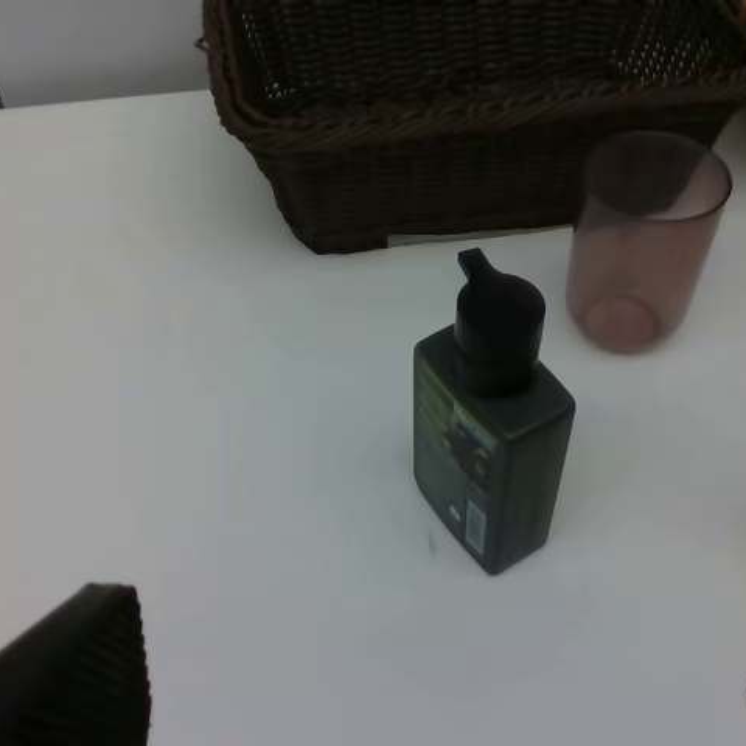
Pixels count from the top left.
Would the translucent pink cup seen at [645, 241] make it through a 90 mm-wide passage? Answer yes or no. Yes.
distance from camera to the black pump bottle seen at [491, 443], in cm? 34
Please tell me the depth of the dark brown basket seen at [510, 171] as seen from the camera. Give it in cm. 51
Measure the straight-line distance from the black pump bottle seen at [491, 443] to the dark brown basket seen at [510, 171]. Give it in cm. 22
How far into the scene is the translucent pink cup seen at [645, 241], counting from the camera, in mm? 429
